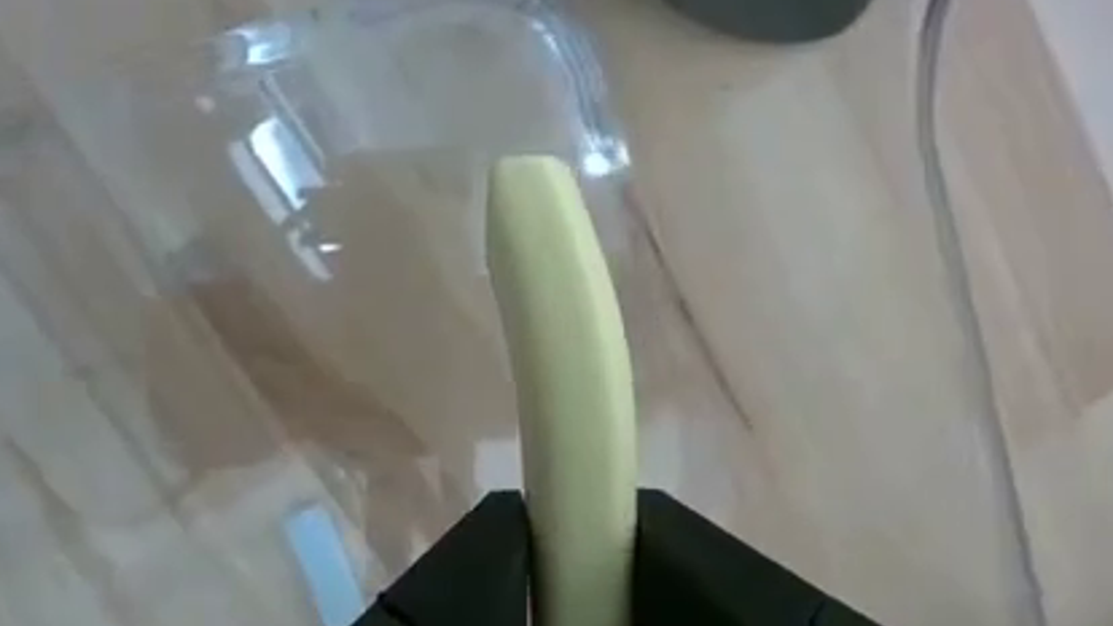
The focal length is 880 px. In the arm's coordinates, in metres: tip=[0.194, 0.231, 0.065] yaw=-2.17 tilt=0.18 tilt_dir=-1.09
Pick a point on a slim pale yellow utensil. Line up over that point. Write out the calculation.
Slim pale yellow utensil: at (560, 393)
Where the gripper would land: (595, 536)
Gap right in the image: about -0.007 m
Gap up in the image: about 0.022 m
Image right, in the arm's axes = (cos(yaw), sin(yaw)) = (cos(-2.17), sin(-2.17)) = (-0.564, -0.826)
Image up, in the arm's axes = (-sin(yaw), cos(yaw)) = (0.826, -0.564)
Move = gap right * image right + gap up * image up = -0.007 * (-0.564, -0.826) + 0.022 * (0.826, -0.564) = (0.022, -0.007) m
Target = tip + move = (0.194, 0.231) + (0.022, -0.007) = (0.216, 0.224) m
Length of the move = sqrt(0.022^2 + (-0.007)^2) = 0.023 m
Lined up to begin with (within 0.02 m)? 0.023 >= 0.02, so no
